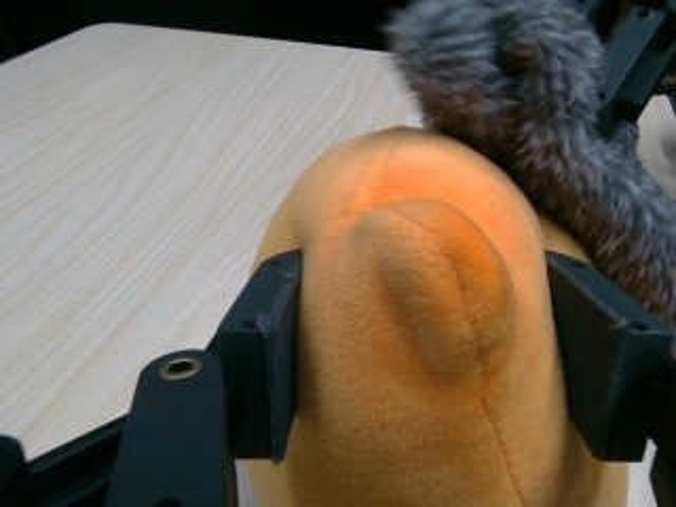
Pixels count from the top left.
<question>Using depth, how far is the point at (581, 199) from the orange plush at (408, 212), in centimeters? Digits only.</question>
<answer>5.5</answer>
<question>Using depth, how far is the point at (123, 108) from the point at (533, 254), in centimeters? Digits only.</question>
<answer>38.3</answer>
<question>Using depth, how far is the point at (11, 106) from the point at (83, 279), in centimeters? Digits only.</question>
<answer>24.2</answer>
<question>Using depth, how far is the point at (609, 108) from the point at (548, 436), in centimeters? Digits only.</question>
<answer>7.8</answer>
